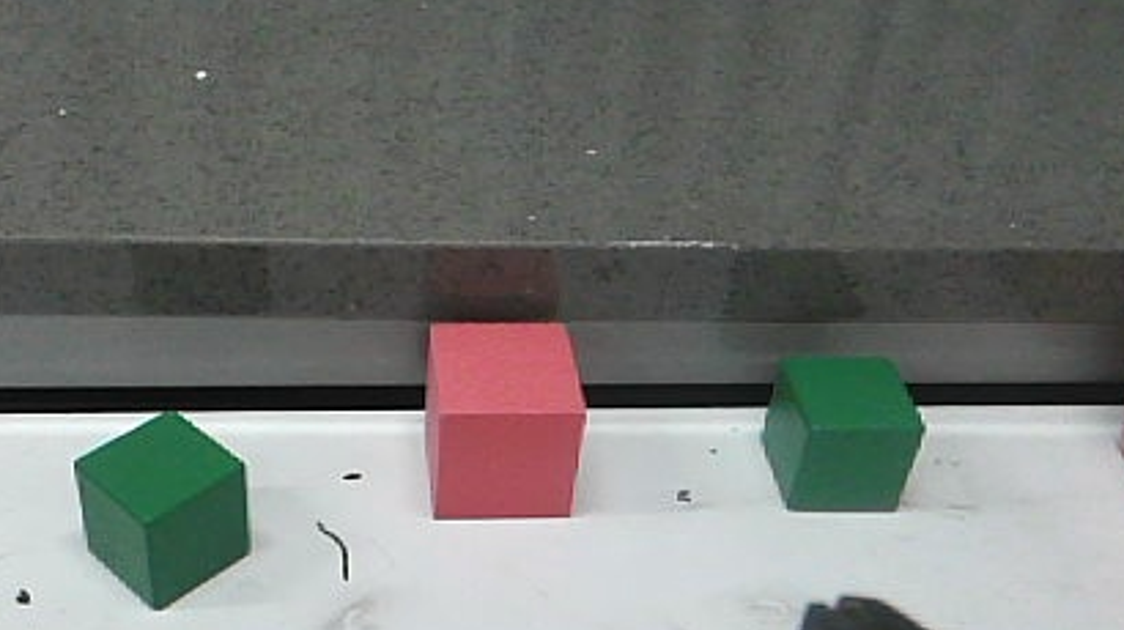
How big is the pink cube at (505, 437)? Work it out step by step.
Real size ~ 8.2 cm
Edge pixels: (505, 324), (505, 516)
Size in pixels = 516 - 324 = 192 px
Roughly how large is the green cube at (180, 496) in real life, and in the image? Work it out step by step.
Real size ~ 7.0 cm
Edge pixels: (93, 549), (239, 461)
Size in pixels = sqrt((239 - 93)**2 + (549 - 461)**2) = 170 px
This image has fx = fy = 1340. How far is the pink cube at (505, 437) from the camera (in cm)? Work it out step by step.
Depth = focal length * real size / size in pixels = 1340 * 8.2 / 192 = 57.2 cm
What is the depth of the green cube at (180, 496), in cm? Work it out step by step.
Depth = focal length * real size / size in pixels = 1340 * 7.0 / 170 = 55.2 cm
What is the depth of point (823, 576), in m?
0.555
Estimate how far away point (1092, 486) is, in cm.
60.3
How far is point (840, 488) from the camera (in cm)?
57.7
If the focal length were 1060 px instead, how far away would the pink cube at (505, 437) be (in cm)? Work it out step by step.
Depth = focal length * real size / size in pixels = 1060 * 8.2 / 192 = 45.3 cm
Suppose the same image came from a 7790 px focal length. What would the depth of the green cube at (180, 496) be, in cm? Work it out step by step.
Depth = focal length * real size / size in pixels = 7790 * 7.0 / 170 = 320.8 cm
